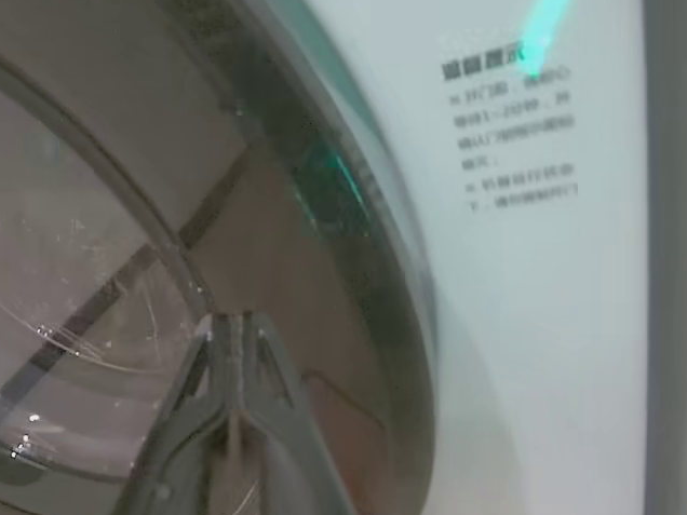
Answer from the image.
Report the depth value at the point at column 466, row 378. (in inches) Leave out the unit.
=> 9.0
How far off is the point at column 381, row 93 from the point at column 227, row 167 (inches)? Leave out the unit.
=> 2.1
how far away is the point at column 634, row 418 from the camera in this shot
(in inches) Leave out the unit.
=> 8.9
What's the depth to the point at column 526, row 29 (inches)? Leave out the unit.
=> 6.1
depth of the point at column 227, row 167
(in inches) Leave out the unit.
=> 6.6
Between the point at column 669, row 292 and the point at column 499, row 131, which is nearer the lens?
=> point at column 499, row 131
